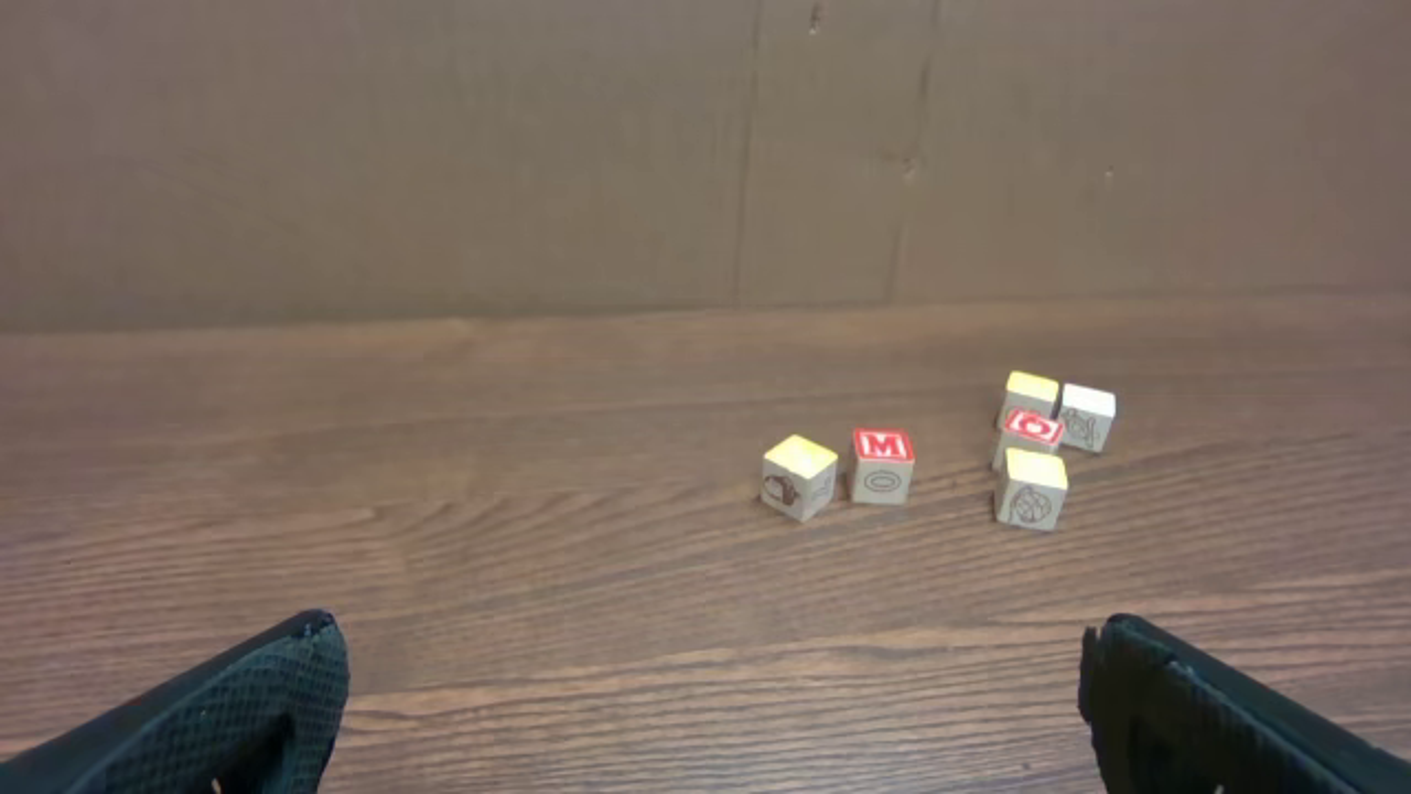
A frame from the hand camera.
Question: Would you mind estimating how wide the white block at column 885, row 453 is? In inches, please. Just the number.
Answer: 1.4

